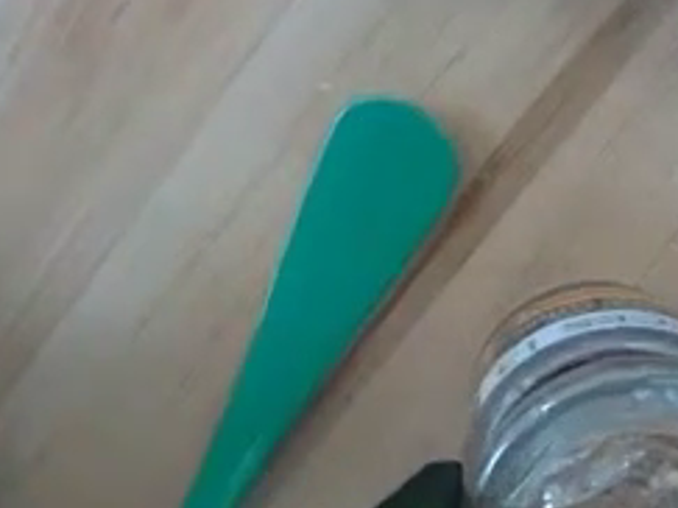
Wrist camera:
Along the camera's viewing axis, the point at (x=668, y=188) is 0.13 meters out.
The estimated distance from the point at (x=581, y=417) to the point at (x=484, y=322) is 0.06 meters.
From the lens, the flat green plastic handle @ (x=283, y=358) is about 0.15 meters away.
